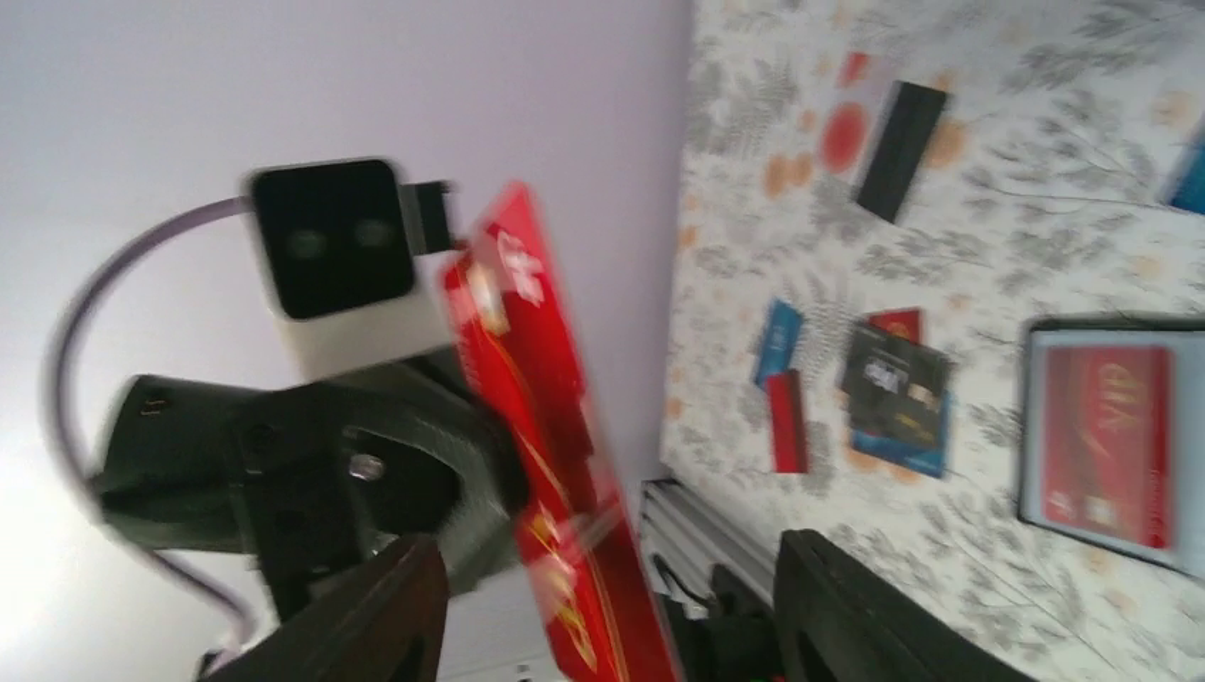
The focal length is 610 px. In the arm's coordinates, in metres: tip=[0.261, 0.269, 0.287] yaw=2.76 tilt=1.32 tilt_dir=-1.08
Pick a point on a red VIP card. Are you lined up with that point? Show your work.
Red VIP card: at (1106, 415)
Spot straight below the gripper: (617, 563)
Error right in the picture ≈ -0.101 m (measured parallel to the ground, though from here the point appears right of the landing spot)
Error up in the picture ≈ 0.042 m
Picture right, in the arm's axes = (cos(yaw), sin(yaw)) = (cos(2.76), sin(2.76)) = (-0.928, 0.372)
Picture up, in the arm's axes = (-sin(yaw), cos(yaw)) = (-0.372, -0.928)
Move = error right · picture right + error up · picture up = -0.101 · (-0.928, 0.372) + 0.042 · (-0.372, -0.928) = (0.078, -0.077) m
Goal = tip + move = (0.261, 0.269) + (0.078, -0.077) = (0.339, 0.192) m
Length of the move = √(0.078² + (-0.077)²) = 0.110 m
Lined up (within 0.02 m)? 0.110 ≥ 0.02, so no
